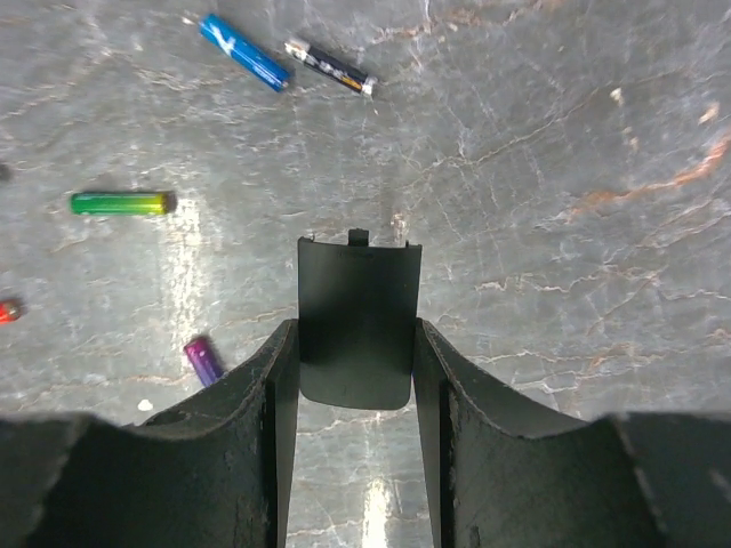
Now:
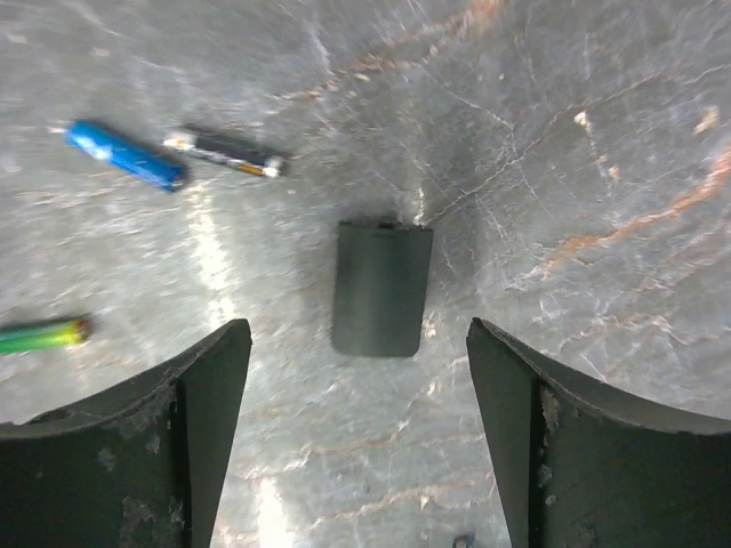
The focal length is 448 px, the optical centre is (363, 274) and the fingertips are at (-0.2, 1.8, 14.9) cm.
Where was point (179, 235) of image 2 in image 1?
[271, 133]
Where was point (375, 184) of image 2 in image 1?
[446, 118]
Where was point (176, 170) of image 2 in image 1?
[285, 73]
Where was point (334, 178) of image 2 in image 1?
[413, 107]
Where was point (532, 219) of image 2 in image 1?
[566, 171]
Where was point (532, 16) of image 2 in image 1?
[592, 4]
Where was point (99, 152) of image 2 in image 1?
[224, 43]
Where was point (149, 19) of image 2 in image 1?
out of view
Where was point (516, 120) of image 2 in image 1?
[566, 86]
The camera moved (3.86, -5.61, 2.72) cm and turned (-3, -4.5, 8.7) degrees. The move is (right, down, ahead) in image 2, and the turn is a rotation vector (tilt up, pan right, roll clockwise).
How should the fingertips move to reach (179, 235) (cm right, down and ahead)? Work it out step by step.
Same point in image 1: (271, 133)
Lens distortion: small
Corrected for the turn = (271, 133) rotated by (3, 4.5, -8.7) degrees = (284, 122)
Parallax in y = 122 - 235 = -113 px
Pixels from centre = 122 - 274 = -152 px
Depth = (focal length * move down - pixels from centre * move ahead) / parallax = (448 * (-5.61) - (-152) * 2.72) / (-113) = (-2513.28 - (-413.44)) / (-113) = -2099.84 / (-113) = 18.6 cm
Right of the camera = (x - centre x) * depth / focal length = (179 - 363) * 18.6 / 448 = -7.6 cm
Down from the camera = (y - centre y) * depth / focal length = (235 - 274) * 18.6 / 448 = -1.6 cm
Offset = (right, down, depth) - fingertips = (-7.6, -1.6, 18.6) - (-0.2, 1.8, 14.9) = (-7.4, -3.4, 3.7) cm
Would the fingertips close on that exact spot? no
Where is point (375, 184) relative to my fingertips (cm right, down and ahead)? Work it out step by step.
Same point in image 1: (446, 118)
Lens distortion: small
Corrected for the turn = (446, 118) rotated by (3, 4.5, -8.7) degrees = (458, 75)
Parallax in y = 75 - 184 = -109 px
Pixels from centre = 75 - 274 = -199 px
Depth = (focal length * move down - pixels from centre * move ahead) / parallax = (448 * (-5.61) - (-199) * 2.72) / (-109) = (-2513.28 - (-541.28)) / (-109) = -1972 / (-109) = 18.1 cm
Right of the camera = (x - centre x) * depth / focal length = (375 - 363) * 18.1 / 448 = 0.5 cm
Down from the camera = (y - centre y) * depth / focal length = (184 - 274) * 18.1 / 448 = -3.6 cm
Offset = (right, down, depth) - fingertips = (0.5, -3.6, 18.1) - (-0.2, 1.8, 14.9) = (0.7, -5.4, 3.2) cm
Would the fingertips close on that exact spot? no
